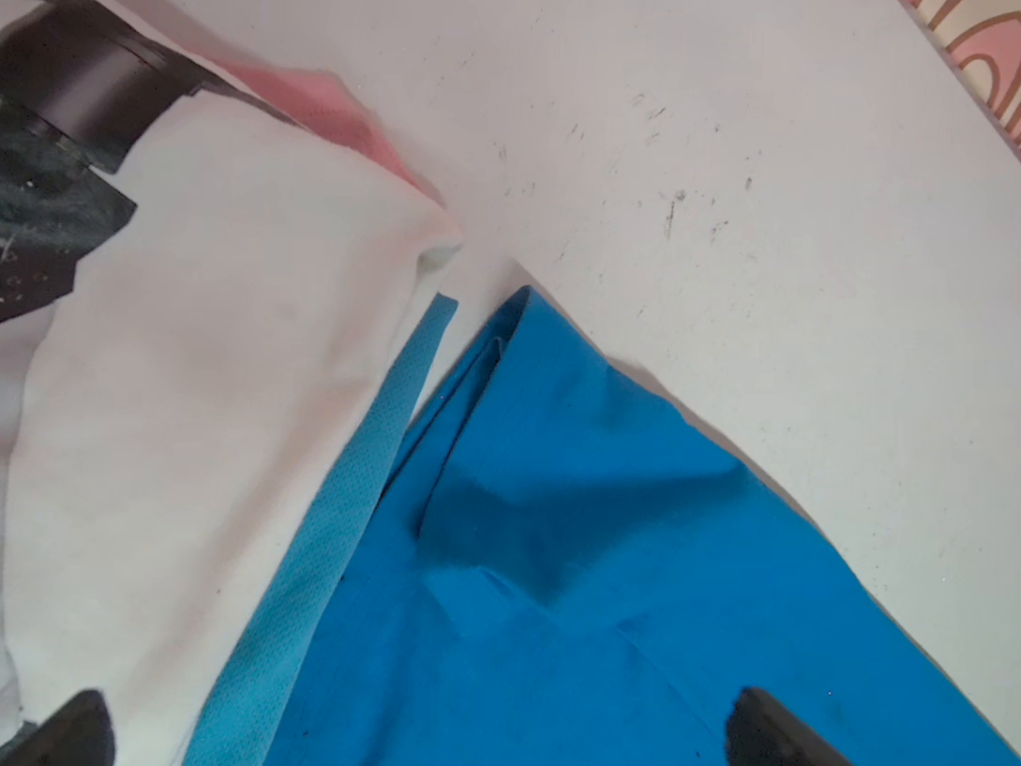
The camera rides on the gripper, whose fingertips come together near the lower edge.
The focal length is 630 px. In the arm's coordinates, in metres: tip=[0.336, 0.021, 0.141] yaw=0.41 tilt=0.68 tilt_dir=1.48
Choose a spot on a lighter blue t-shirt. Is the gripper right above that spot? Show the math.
Lighter blue t-shirt: pixel (341, 520)
Going straight down, the gripper lands at: (291, 598)
Offset right in the picture ≈ 0.014 m
Offset up in the picture ≈ 0.020 m
Picture right, in the arm's axes = (cos(yaw), sin(yaw)) = (cos(0.41), sin(0.41)) = (0.917, 0.399)
Picture up, in the arm's axes = (-sin(yaw), cos(yaw)) = (-0.399, 0.917)
Move = offset right · picture right + offset up · picture up = 0.014 · (0.917, 0.399) + 0.020 · (-0.399, 0.917) = (0.005, 0.024) m
Target = tip + move = (0.336, 0.021) + (0.005, 0.024) = (0.341, 0.045) m
Distance to move = √(0.005² + 0.024²) = 0.025 m
Lined up (within 0.02 m)? 0.025 ≥ 0.02, so no
